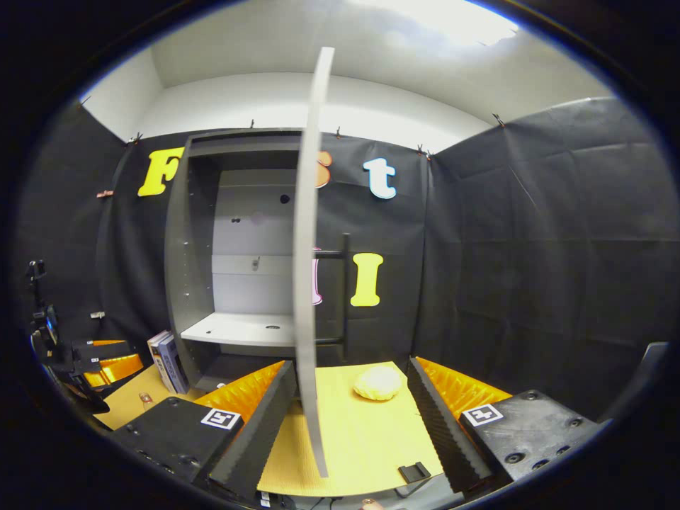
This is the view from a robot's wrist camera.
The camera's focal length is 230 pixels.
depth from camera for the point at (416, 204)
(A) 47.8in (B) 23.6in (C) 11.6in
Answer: (A)
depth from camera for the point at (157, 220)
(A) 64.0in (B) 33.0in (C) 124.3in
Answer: (B)
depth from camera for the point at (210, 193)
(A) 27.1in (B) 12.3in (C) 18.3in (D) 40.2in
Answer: (A)
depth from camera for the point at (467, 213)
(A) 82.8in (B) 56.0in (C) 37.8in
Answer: (C)
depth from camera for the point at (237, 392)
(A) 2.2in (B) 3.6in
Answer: (B)
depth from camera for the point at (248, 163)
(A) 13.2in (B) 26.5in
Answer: (B)
